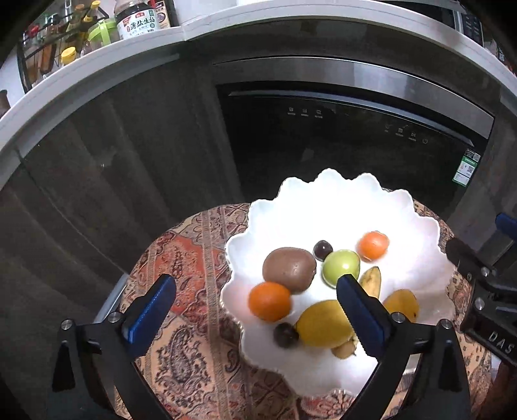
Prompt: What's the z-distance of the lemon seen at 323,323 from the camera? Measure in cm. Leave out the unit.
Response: 16.1

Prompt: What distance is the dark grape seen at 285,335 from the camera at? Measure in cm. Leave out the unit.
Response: 17.7

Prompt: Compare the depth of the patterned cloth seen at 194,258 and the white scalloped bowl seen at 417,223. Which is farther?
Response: patterned cloth

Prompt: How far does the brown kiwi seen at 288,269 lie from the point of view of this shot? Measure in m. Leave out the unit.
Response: 0.207

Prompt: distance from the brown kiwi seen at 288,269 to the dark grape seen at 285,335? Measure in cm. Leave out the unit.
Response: 7.2

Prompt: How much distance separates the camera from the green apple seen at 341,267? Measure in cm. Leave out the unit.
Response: 20.3

